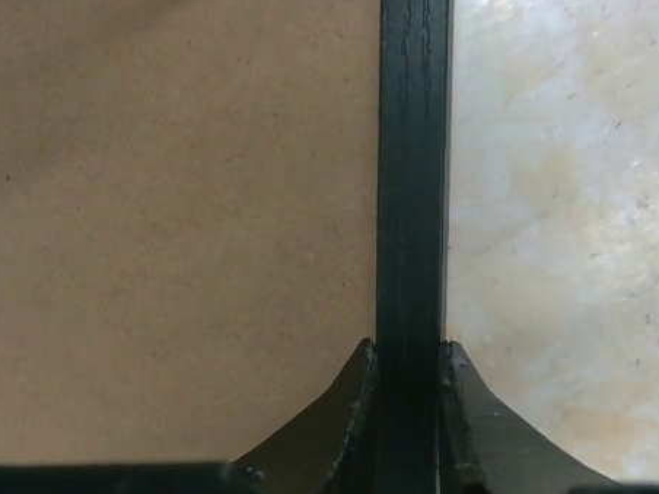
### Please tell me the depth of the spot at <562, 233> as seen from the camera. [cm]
Roughly 14.8 centimetres from the viewpoint.

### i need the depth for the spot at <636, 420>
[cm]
Approximately 14.6 centimetres.

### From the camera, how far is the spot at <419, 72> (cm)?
The camera is 14.5 centimetres from the spot at <419, 72>.

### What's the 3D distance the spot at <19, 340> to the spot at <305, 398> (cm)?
That's roughly 8.1 centimetres.

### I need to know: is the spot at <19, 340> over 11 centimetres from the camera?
yep

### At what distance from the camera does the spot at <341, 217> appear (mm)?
156 millimetres or so.

